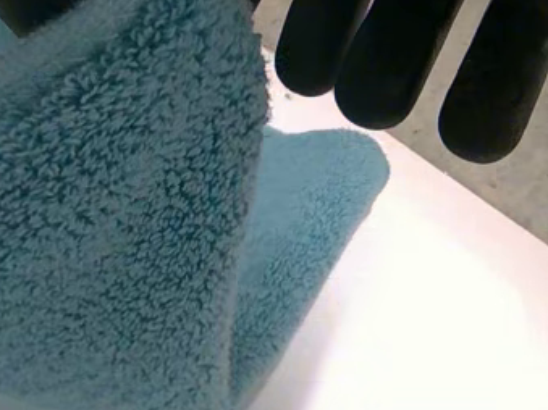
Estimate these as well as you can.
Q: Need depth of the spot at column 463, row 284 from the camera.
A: 43.8 cm
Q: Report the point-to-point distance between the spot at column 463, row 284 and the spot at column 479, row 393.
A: 11.1 cm
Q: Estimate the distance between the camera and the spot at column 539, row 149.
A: 63.2 cm
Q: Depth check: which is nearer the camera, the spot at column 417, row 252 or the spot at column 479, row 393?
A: the spot at column 479, row 393
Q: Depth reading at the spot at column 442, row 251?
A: 46.8 cm
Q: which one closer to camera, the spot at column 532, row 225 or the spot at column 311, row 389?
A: the spot at column 311, row 389
